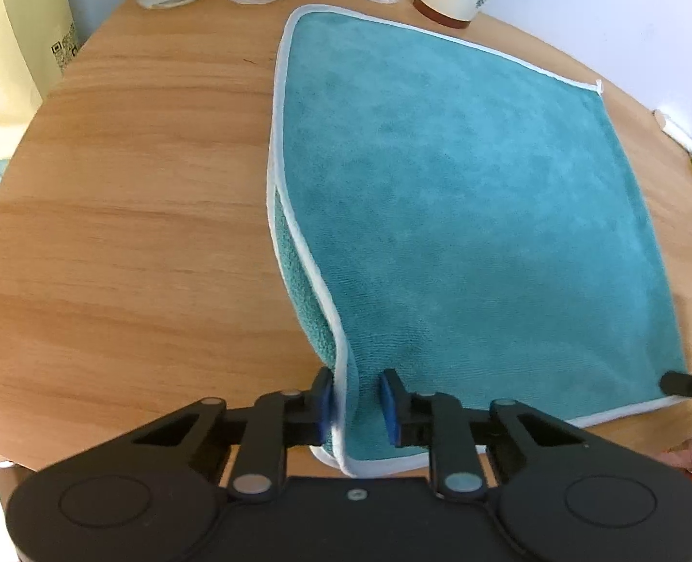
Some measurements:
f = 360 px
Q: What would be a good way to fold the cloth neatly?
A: Grip it gently by an edge or corner, lift it slowly across to the opposite side, then smooth it flat.
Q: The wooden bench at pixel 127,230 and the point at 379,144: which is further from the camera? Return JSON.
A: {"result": "point at 379,144"}
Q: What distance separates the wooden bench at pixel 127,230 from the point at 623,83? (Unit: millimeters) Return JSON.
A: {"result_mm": 585}
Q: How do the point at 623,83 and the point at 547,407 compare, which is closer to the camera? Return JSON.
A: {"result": "point at 547,407"}
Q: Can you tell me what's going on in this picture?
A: A black two-fingered gripper is positioned at the near edge of a teal cloth with white trim, which is partly folded over on a light wooden table.
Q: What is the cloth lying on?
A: The cloth is lying on a wooden tabletop.
